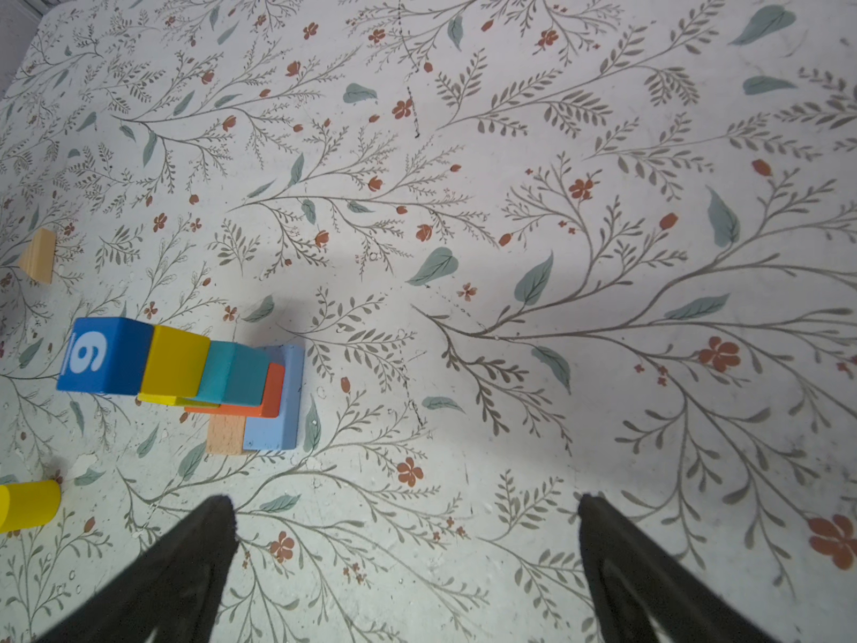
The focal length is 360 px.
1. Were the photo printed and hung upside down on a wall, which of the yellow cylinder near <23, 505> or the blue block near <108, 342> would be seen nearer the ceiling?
the yellow cylinder
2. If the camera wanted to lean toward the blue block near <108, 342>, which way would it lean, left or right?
left
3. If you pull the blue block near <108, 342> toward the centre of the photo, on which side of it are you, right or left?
right
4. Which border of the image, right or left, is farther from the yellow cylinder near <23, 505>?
right
